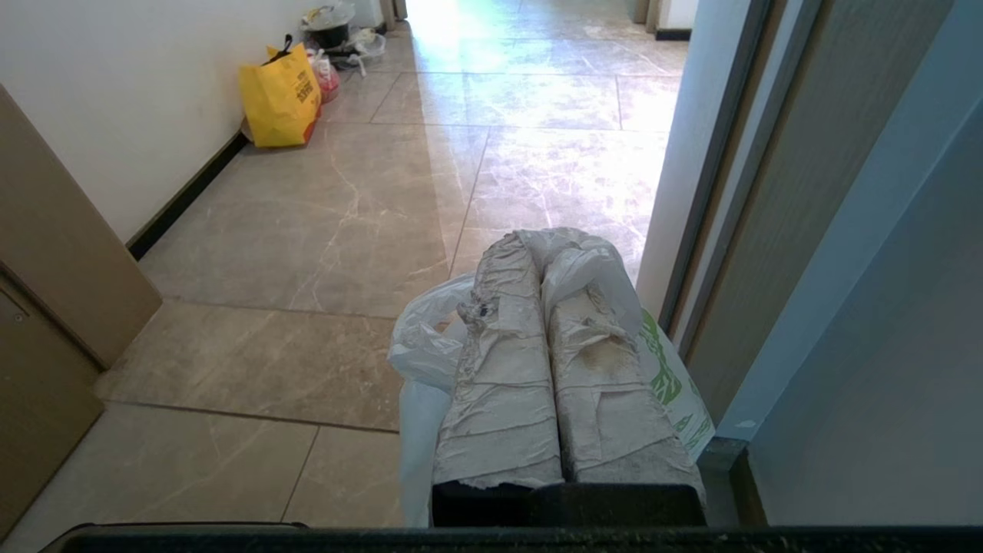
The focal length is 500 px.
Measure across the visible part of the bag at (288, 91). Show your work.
Actual size ≈ 24.7 cm
Opposite edges: (242, 105), (316, 83)
Size in pixels = √((316 − 242)² + (105 − 83)²) = 77 px
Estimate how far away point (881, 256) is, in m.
0.51
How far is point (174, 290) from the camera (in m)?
1.13
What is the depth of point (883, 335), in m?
0.50
